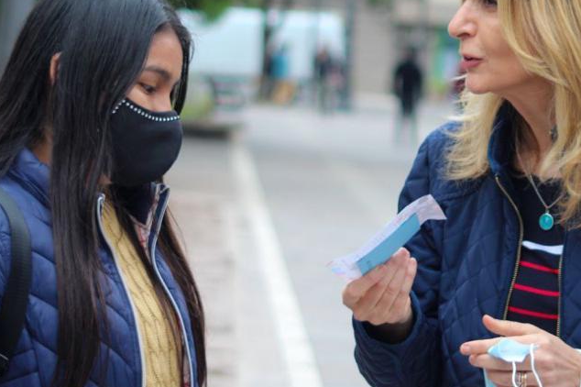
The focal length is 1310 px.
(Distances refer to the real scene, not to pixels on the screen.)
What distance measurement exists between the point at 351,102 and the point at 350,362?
32.4 meters

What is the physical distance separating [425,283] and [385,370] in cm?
20

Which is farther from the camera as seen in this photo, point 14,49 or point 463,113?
point 463,113

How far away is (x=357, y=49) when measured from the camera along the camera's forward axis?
64.8 metres

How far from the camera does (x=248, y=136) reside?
26.0 meters

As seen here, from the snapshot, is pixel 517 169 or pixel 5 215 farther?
pixel 517 169

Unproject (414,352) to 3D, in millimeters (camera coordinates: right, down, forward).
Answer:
(241, 309, 2539)

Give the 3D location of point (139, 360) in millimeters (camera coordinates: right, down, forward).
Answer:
(-254, 282, 2216)

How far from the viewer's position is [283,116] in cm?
3610

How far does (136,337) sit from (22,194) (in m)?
0.31

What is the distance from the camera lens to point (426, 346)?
256 cm

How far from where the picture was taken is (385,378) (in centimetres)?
261

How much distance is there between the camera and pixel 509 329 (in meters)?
2.27

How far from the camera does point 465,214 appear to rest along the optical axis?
2.61 meters

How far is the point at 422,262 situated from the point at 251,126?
2764cm

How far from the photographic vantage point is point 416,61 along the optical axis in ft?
89.3

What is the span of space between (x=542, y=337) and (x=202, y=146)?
65.0ft

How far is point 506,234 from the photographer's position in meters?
2.51

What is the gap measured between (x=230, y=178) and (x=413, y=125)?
10.3m

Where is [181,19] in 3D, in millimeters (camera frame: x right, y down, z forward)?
(-212, -339, 2555)
